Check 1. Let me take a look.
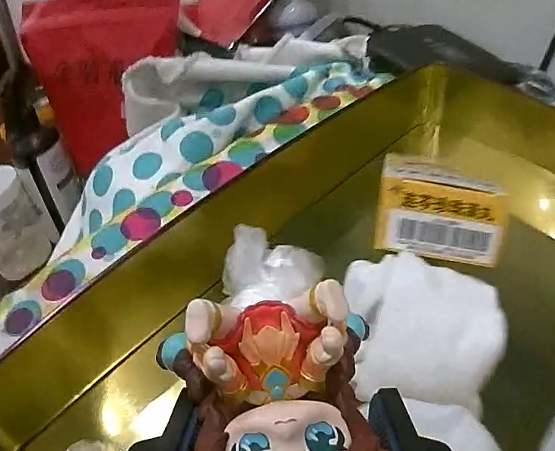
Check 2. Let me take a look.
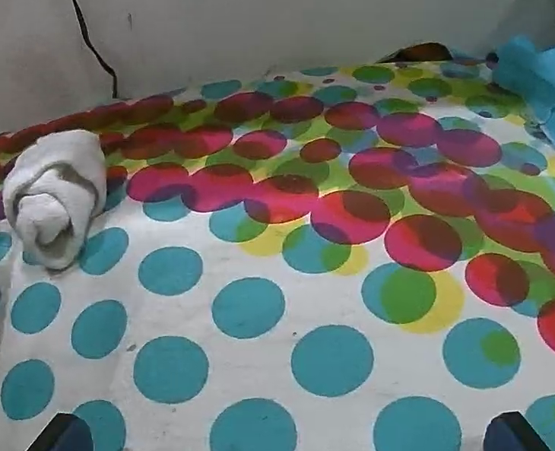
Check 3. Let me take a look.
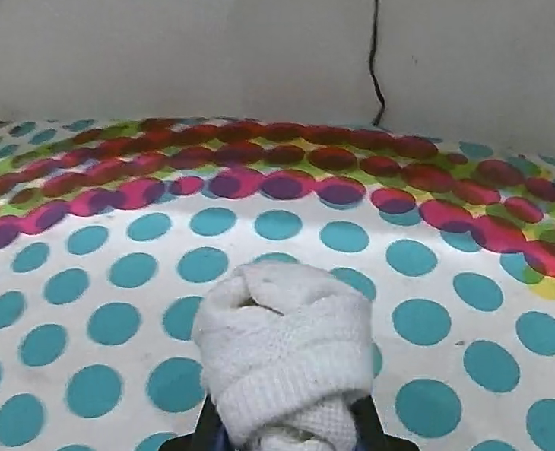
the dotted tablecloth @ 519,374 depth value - 15.7 cm
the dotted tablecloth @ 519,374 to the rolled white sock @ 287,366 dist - 11.4 cm
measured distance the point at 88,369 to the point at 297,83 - 23.7 cm
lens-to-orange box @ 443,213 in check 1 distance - 16.4 cm
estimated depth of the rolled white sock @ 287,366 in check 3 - 9.6 cm
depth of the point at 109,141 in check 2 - 24.7 cm
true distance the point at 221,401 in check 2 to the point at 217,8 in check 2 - 21.7 cm
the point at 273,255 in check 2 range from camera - 16.8 cm
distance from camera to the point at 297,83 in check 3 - 32.2 cm
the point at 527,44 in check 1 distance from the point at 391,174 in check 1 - 31.5 cm
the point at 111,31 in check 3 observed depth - 32.7 cm
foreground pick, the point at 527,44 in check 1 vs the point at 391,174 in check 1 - the point at 391,174 in check 1
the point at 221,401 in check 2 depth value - 13.0 cm
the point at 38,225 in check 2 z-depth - 16.4 cm
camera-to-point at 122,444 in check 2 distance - 12.2 cm
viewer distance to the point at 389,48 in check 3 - 29.1 cm
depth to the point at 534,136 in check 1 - 26.8 cm
